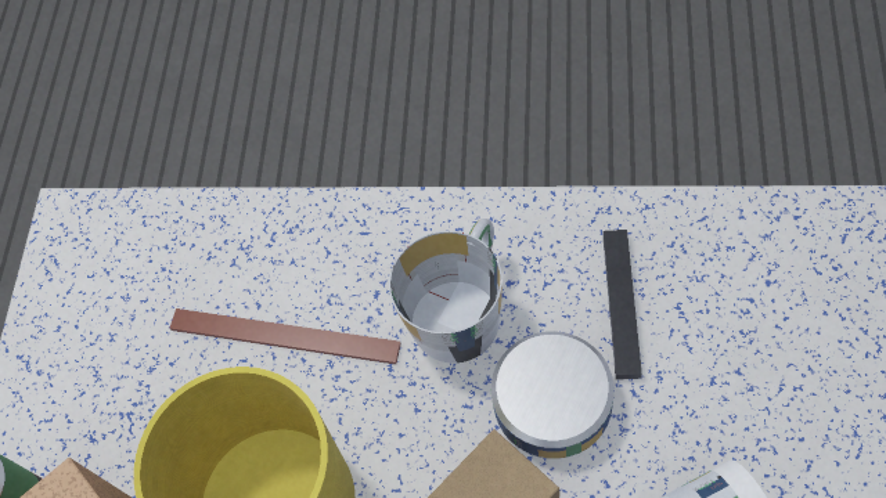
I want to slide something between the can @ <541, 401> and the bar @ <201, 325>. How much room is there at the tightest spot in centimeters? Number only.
8
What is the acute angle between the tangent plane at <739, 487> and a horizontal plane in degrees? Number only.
18
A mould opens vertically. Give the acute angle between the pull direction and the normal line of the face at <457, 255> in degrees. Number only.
85
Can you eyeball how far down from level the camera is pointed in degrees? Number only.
62
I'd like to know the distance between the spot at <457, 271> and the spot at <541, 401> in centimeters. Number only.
13
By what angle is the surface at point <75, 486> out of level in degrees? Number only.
0
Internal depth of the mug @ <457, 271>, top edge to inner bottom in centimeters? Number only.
7
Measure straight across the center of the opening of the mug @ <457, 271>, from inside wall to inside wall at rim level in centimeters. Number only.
8
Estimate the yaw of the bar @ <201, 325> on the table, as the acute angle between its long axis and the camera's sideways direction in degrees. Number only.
11
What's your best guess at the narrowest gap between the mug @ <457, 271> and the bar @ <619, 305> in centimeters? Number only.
8
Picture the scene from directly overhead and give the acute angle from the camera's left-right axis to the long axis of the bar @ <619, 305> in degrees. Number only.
89
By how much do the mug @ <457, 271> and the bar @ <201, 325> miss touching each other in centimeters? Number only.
1
